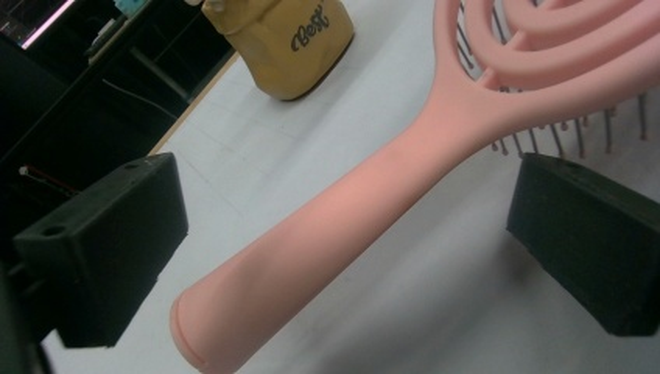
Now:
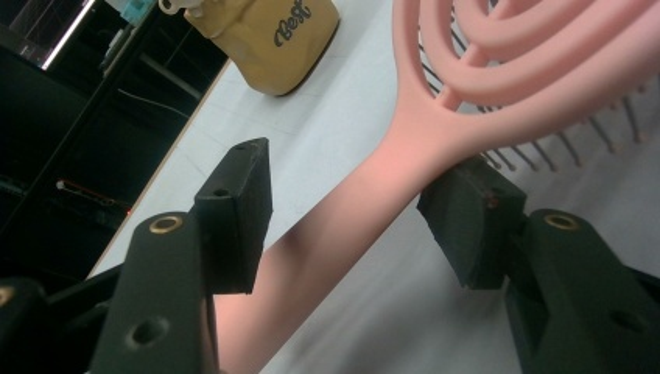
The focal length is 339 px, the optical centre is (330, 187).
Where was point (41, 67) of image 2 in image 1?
[21, 46]
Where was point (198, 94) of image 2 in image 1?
[185, 93]
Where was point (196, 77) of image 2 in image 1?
[185, 76]
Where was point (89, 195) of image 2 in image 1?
[55, 185]
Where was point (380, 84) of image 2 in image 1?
[396, 99]
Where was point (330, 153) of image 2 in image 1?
[341, 160]
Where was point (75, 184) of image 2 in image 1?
[40, 172]
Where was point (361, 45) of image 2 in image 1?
[376, 60]
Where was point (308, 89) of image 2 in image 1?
[318, 97]
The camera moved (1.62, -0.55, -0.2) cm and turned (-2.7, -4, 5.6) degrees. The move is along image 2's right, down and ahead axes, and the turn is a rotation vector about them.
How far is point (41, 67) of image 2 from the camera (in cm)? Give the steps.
Same point in image 1: (21, 46)
Lens distortion: small
Without the rotation = (21, 46) rotated by (2.7, 4, -5.6) degrees = (45, 65)
Parallax in x = 45 - 41 = 4 px, too small to triangulate
Depth ≈ 129.5 cm
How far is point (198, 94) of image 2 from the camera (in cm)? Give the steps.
Same point in image 1: (185, 93)
Lens distortion: small
Without the rotation = (185, 93) rotated by (2.7, 4, -5.6) degrees = (201, 92)
Parallax in x = 201 - 198 = 3 px, too small to triangulate
Depth ≈ 156.4 cm
